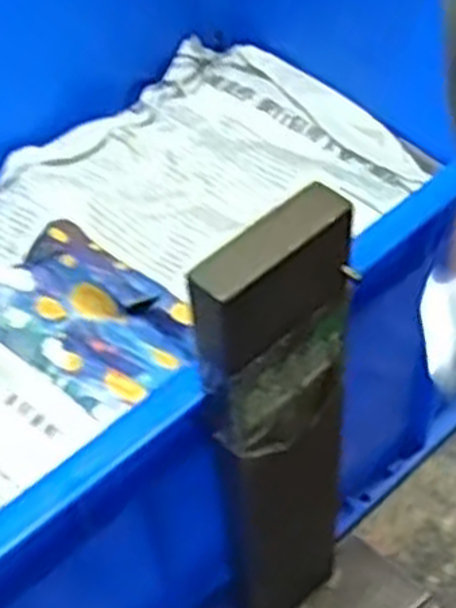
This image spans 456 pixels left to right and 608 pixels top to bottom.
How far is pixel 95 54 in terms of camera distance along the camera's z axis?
2.199 feet

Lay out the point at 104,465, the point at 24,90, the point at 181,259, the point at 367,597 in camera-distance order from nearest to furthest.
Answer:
the point at 104,465 → the point at 367,597 → the point at 181,259 → the point at 24,90

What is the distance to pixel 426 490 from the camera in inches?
19.20

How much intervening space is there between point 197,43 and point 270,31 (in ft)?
0.172

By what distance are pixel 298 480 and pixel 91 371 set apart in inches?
7.71

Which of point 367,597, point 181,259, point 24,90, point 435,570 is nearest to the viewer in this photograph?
point 367,597

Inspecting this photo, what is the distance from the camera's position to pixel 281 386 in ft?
0.912

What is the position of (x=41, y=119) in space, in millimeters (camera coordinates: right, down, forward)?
(-126, -123, 670)

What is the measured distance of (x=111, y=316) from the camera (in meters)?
0.536

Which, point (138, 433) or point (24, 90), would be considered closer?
point (138, 433)

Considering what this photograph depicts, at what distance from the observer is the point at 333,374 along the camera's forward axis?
0.301 metres

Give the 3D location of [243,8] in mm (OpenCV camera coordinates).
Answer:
(12, -200, 675)

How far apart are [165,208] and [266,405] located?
0.322m

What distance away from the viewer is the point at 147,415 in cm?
27.5

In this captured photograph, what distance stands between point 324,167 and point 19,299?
205 millimetres

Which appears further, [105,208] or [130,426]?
[105,208]

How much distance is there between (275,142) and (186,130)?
5.8 centimetres

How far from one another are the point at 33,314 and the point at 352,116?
24.9cm

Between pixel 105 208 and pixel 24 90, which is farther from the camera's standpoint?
pixel 24 90

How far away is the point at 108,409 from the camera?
489mm

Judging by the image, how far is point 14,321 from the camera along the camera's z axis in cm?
53.3

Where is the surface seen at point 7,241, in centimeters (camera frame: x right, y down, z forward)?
(-12.8, -3.5, 56.7)

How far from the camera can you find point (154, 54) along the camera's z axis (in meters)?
0.685
